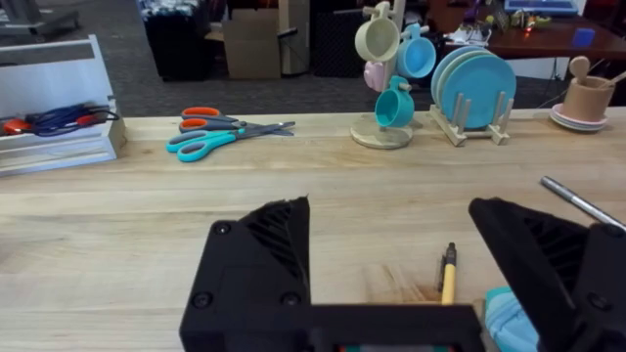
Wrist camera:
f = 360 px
Prompt: need distance the silver-grey pen at (582, 203) to the spot at (30, 97)
a) 140.7cm b) 80.3cm
Response: b) 80.3cm

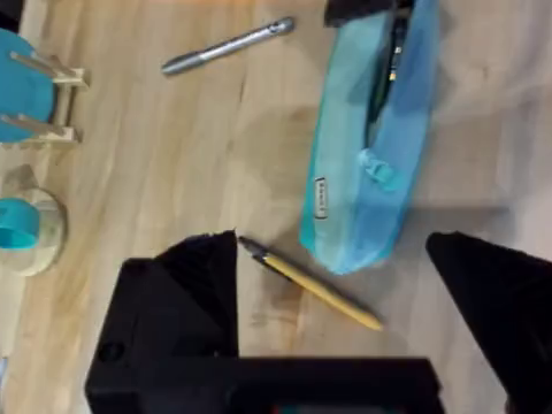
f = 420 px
Prompt: need distance the yellow pen at (316, 289) to the spot at (434, 278)
a) 5.0cm b) 9.5cm
Response: b) 9.5cm

